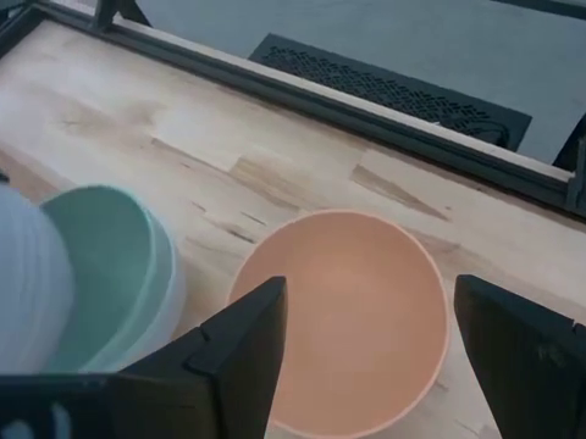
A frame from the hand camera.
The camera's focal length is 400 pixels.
pixel x=51, y=99 z-depth: 543 mm
pixel x=457, y=84 range from camera: 1412 mm
pixel x=314, y=279 distance to camera: 323 mm
depth at pixel x=250, y=185: 409 mm
pixel x=51, y=99 / pixel x=250, y=185 distance: 323 mm
pixel x=458, y=74 to pixel x=239, y=103 straight line: 1252 mm
